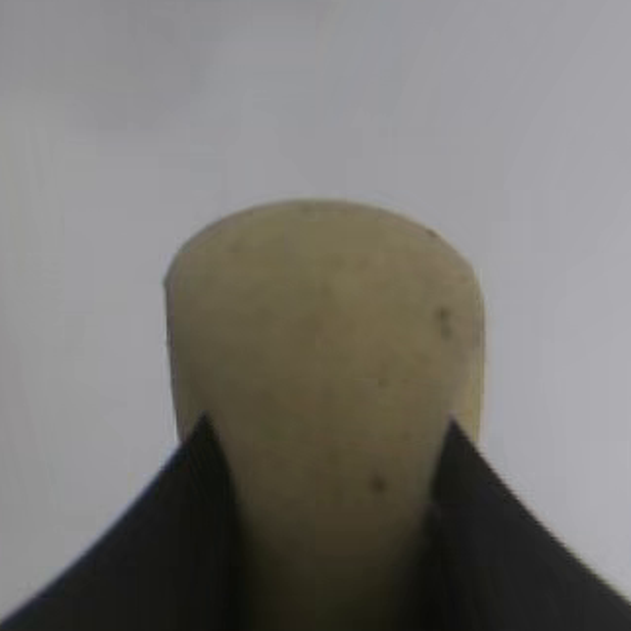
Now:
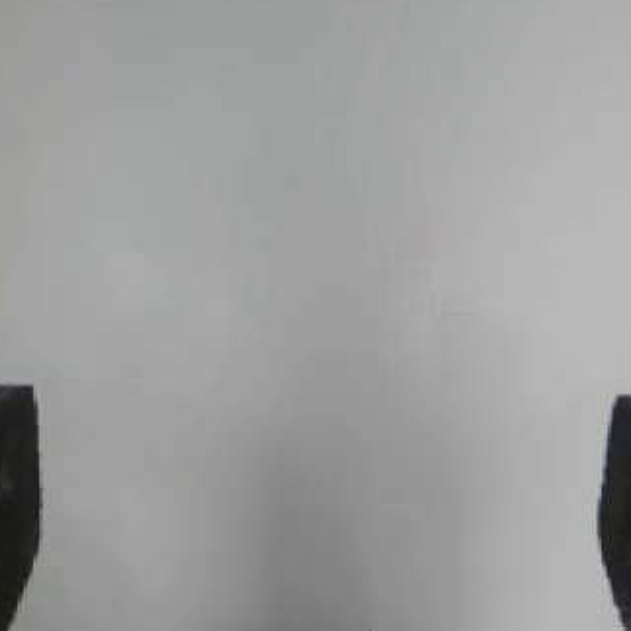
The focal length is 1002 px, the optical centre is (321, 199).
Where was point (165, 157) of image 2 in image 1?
hidden
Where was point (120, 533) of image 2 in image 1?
out of view
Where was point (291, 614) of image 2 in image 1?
out of view
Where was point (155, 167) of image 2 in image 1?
hidden
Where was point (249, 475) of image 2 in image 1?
out of view
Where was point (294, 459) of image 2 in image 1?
out of view
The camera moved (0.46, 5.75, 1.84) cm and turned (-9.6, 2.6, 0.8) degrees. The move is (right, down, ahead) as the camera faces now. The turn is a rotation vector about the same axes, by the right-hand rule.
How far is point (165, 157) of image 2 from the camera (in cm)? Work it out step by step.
Match in image 1: hidden, so can't triangulate
Depth by eye ≈ 29.1 cm
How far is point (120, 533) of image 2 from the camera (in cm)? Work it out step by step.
Match in image 1: out of view, so can't triangulate
Depth by eye ≈ 32.5 cm
